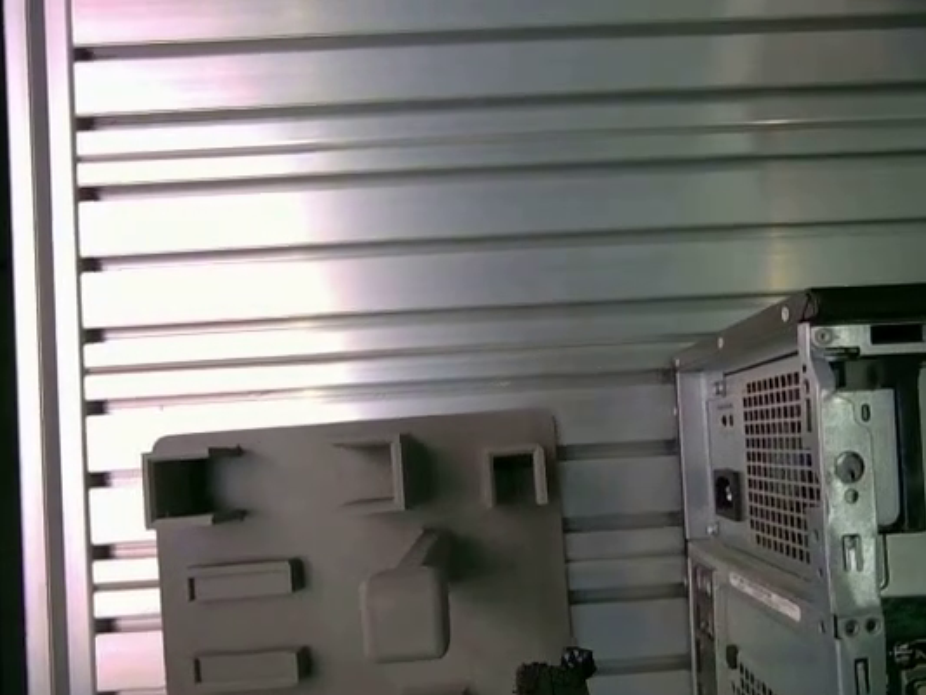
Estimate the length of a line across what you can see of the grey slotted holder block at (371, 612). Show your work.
Physical span ≈ 21.7 cm
Endpoints: (165, 629), (566, 597)
Apparent span = √((566 - 165)² + (629 - 597)²) = 402 px
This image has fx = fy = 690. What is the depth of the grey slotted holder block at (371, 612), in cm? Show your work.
Depth = focal length · physical span / apparent span = 690 · 21.7 / 402 = 37.2 cm
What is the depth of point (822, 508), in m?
0.21
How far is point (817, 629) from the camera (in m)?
0.22
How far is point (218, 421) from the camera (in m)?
0.38
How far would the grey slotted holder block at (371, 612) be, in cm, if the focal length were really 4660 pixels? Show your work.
Depth = focal length · physical span / apparent span = 4660 · 21.7 / 402 = 251.5 cm
